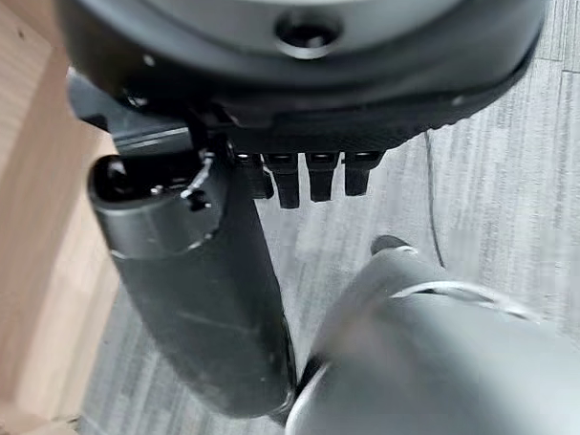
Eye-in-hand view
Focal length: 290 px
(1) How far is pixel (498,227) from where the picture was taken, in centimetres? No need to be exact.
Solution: 49 cm
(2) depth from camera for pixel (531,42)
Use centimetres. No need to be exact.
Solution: 5 cm
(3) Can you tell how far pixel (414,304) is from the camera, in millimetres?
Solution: 107 mm
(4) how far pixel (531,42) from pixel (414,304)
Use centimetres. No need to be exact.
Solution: 8 cm
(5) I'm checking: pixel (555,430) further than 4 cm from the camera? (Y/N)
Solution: Y
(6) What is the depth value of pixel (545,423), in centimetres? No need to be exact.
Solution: 6 cm
